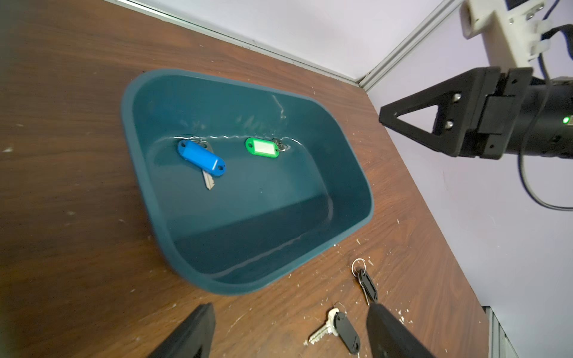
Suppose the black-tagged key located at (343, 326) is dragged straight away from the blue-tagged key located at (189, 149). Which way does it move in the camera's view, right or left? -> right
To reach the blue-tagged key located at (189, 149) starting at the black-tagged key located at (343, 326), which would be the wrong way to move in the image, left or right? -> right
